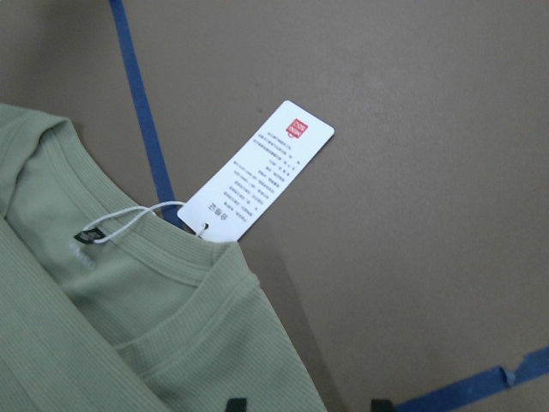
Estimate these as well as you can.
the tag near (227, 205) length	9.8 cm.
